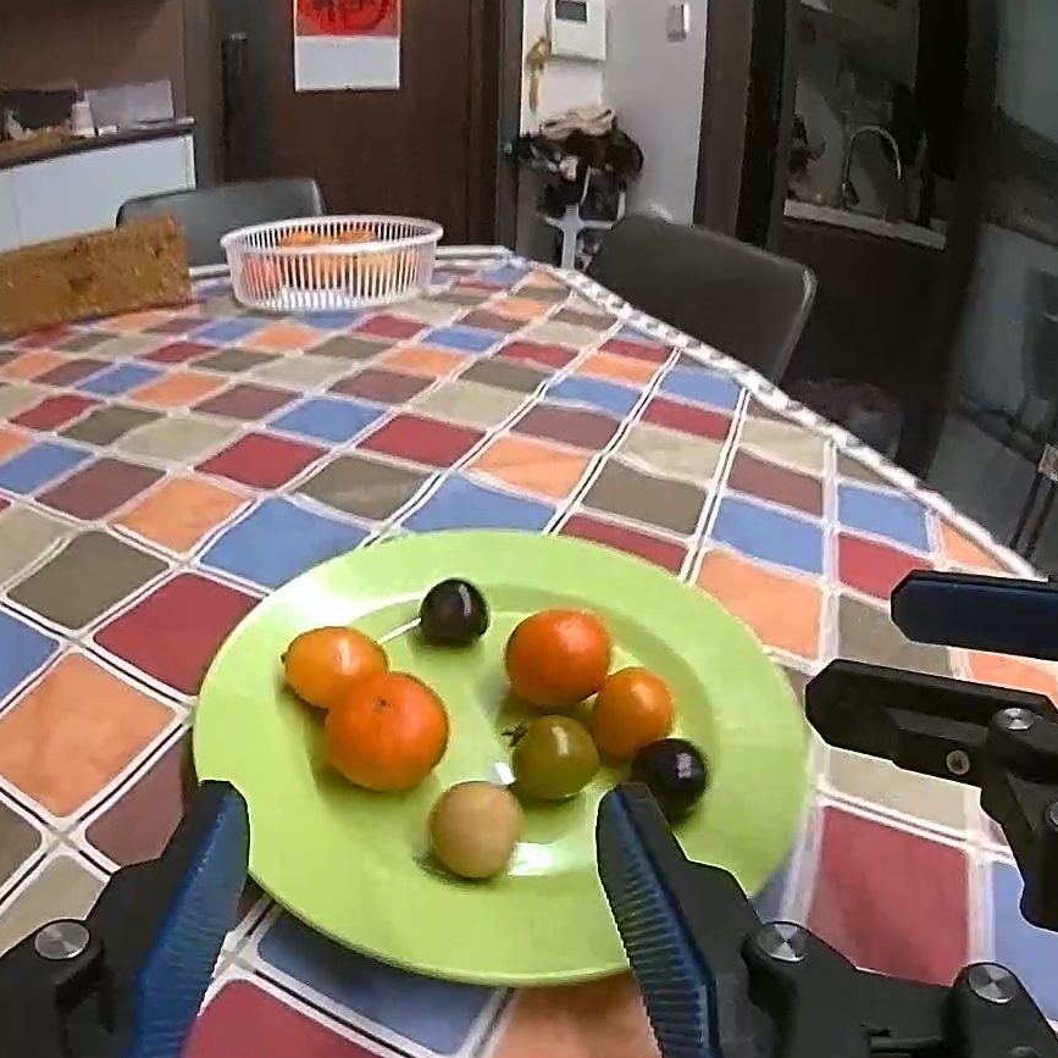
(1) To stop the largest from being pushed sideways into the dull green tomato at (557, 757), which side of the largest should a stopper go on, left or right, as the camera sees it?
Solution: right
(2) If a cursor that belongs on the dull green tomato at (557, 757) sat on the largest instead, which way would it be off, left or right?
Solution: left
(3) In photo terms, if a rope tied to the green plate at (737, 705) is pulled leftwards, does the green plate at (737, 705) move toward the centre or away from the centre?
Solution: toward the centre
